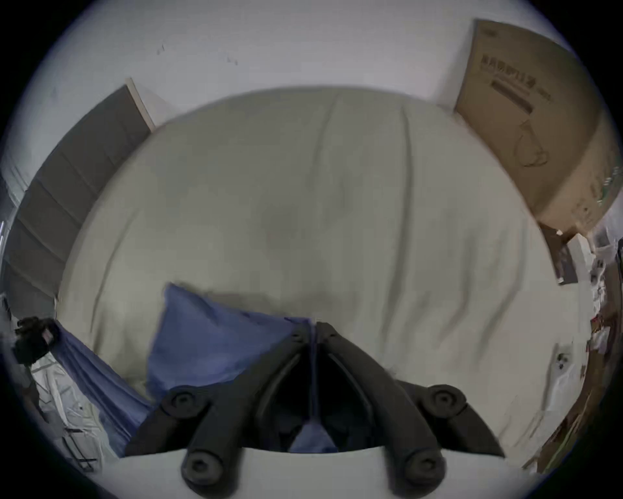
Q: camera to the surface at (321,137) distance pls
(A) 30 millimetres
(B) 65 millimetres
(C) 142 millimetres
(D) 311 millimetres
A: (D) 311 millimetres
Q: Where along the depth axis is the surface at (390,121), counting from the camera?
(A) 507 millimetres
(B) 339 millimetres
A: (B) 339 millimetres
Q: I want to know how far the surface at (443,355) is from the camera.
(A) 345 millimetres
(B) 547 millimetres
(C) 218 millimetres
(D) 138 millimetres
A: (D) 138 millimetres
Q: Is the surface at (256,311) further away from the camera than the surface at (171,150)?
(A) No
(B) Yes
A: (A) No
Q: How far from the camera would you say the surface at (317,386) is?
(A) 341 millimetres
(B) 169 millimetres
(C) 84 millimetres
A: (C) 84 millimetres
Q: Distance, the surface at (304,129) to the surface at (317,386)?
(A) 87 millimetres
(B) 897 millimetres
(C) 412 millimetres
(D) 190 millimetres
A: (C) 412 millimetres
